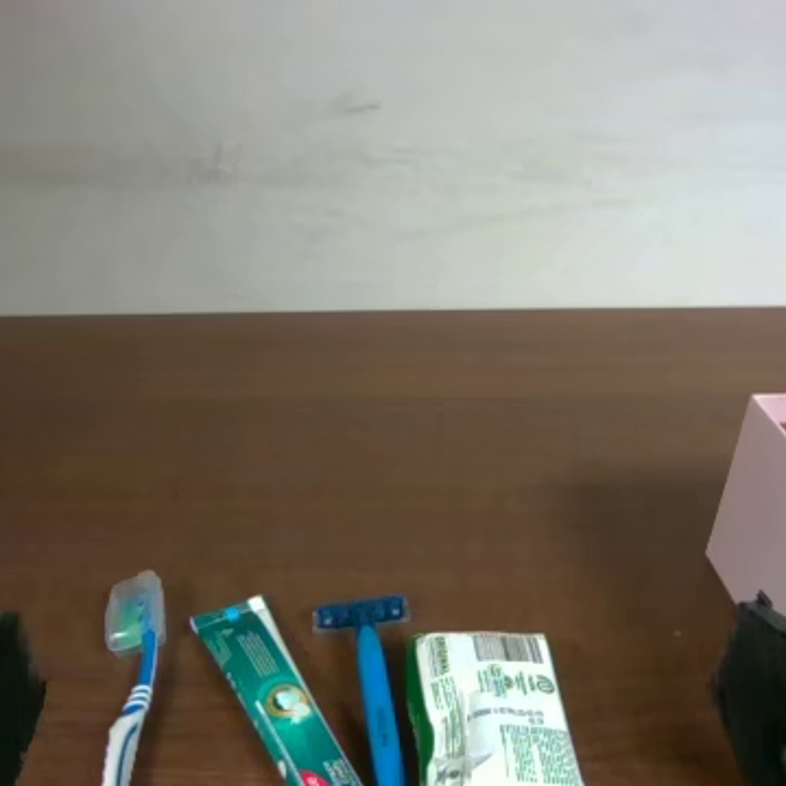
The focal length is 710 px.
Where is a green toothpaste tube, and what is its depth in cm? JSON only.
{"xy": [239, 632], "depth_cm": 30.3}
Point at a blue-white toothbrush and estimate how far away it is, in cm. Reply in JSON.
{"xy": [136, 597], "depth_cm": 31.6}
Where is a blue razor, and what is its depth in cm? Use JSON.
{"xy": [361, 614], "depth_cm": 31.0}
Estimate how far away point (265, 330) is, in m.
0.596
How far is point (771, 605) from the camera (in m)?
0.292
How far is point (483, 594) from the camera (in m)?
0.334
